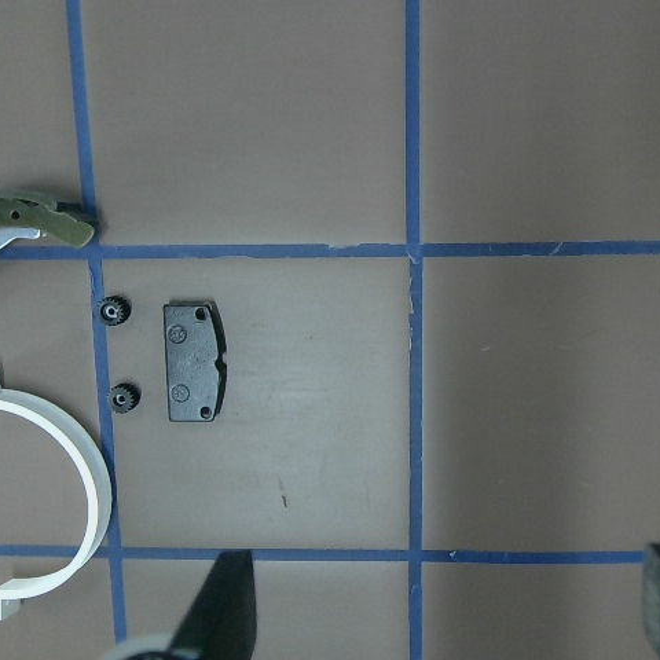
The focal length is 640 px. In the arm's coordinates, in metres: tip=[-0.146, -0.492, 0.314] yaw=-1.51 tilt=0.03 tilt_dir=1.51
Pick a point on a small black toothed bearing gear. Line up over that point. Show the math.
Small black toothed bearing gear: pixel (125, 392)
Spot straight below the gripper: (425, 361)
Gap right in the picture ≈ -0.228 m
Gap up in the picture ≈ -0.019 m
Picture right, in the arm's axes = (cos(yaw), sin(yaw)) = (cos(-1.51), sin(-1.51)) = (0.061, -0.998)
Picture up, in the arm's axes = (-sin(yaw), cos(yaw)) = (0.998, 0.061)
Move = gap right * picture right + gap up * picture up = -0.228 * (0.061, -0.998) + (-0.019) * (0.998, 0.061) = (-0.033, 0.226) m
New position = tip + move = (-0.146, -0.492) + (-0.033, 0.226) = (-0.179, -0.266) m
Distance to move = sqrt((-0.033)^2 + 0.226^2) = 0.228 m
Lined up already (within 0.02 m)? 0.228 >= 0.02, so no
